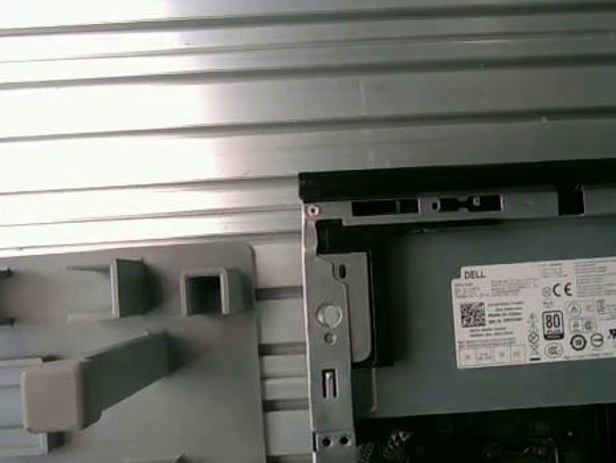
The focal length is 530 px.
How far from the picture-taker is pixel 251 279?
0.375 metres

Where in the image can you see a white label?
[545, 311]

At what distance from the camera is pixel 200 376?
36.9 centimetres

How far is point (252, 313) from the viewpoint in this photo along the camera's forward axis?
0.372m

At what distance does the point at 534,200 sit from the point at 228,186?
23.3 cm

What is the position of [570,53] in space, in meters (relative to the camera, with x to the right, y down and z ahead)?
(0.194, -0.131, 0.379)

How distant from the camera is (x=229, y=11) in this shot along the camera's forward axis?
1.301 ft

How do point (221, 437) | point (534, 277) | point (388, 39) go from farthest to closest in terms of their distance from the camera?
point (388, 39)
point (221, 437)
point (534, 277)

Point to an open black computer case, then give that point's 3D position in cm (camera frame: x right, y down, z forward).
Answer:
(485, 183), at (7.1, -1.9, 20.7)

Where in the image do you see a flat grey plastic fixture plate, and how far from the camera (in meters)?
(45, 323), 0.378 meters

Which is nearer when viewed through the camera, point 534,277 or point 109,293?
point 534,277

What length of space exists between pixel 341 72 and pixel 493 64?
0.367 feet

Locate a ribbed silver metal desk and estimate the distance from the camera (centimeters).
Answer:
[353, 56], 38.8 centimeters

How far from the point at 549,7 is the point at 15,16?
39.2 centimetres

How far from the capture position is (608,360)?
0.209 m

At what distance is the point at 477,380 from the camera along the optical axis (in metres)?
0.211

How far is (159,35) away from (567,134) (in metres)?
0.307

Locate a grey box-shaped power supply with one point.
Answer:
(410, 323)

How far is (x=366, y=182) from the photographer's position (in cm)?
20.8

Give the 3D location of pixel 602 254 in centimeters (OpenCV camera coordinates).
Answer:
(12.5, 0.9, 21.3)

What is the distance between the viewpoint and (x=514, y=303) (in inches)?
8.40

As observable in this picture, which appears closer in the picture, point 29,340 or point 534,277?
point 534,277

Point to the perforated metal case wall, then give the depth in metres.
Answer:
(333, 374), 0.202 metres
